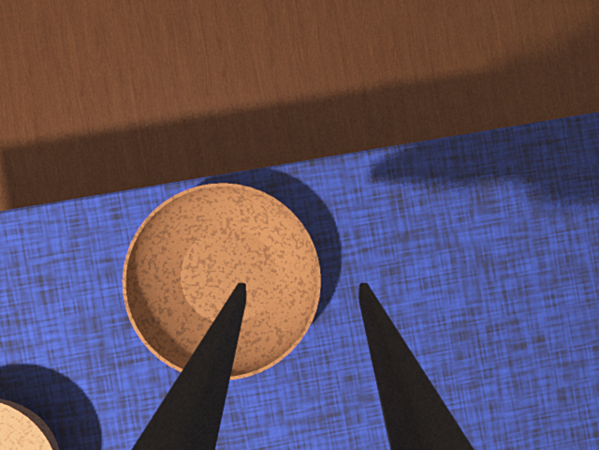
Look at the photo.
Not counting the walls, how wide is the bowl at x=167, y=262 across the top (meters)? 0.131
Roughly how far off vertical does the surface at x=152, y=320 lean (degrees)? 39
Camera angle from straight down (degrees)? 3
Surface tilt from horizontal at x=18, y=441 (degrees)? 0
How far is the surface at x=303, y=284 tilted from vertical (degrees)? 43
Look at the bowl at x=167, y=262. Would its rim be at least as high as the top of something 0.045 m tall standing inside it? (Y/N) N
